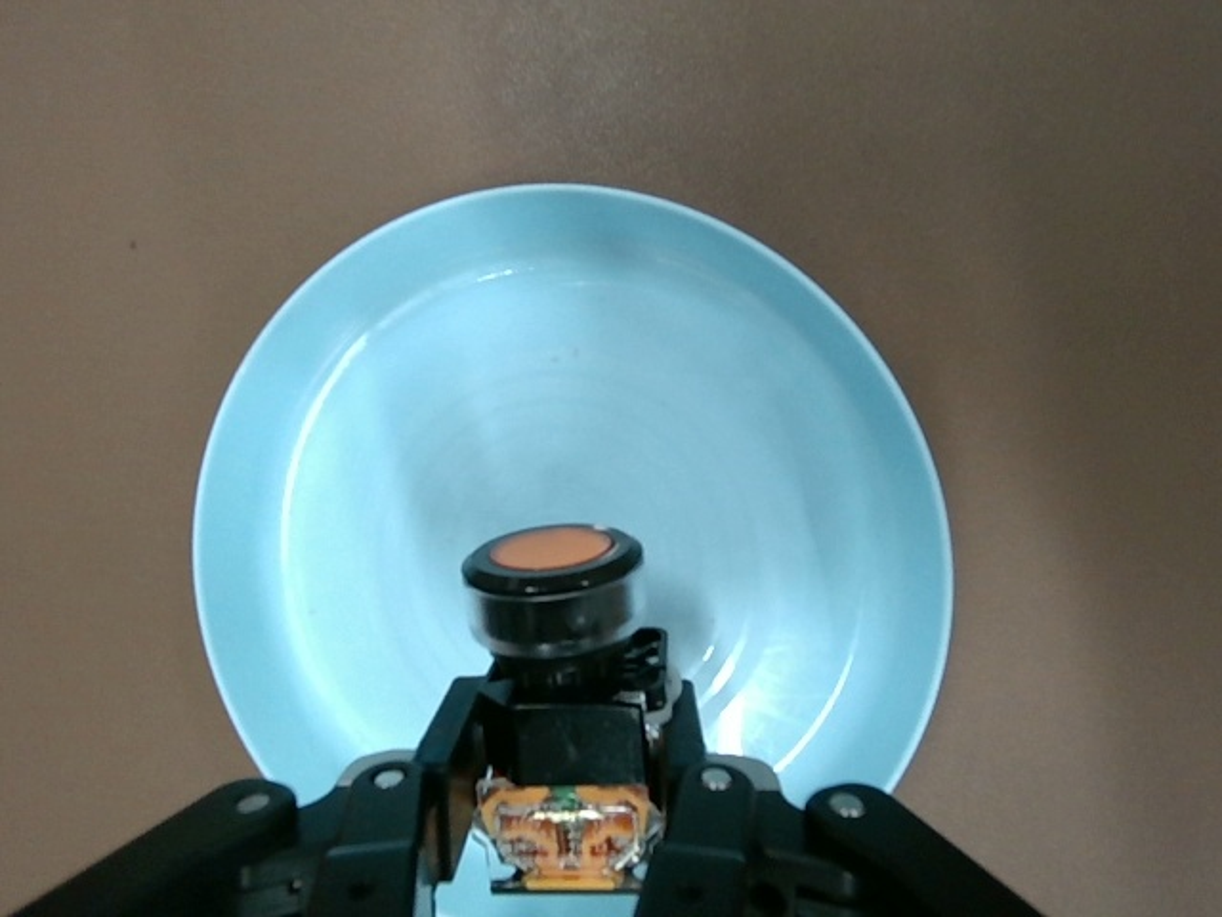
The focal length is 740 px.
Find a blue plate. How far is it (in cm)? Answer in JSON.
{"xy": [531, 354], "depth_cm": 18.7}
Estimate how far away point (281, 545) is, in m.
0.20
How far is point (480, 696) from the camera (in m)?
0.15
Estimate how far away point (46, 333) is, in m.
0.22
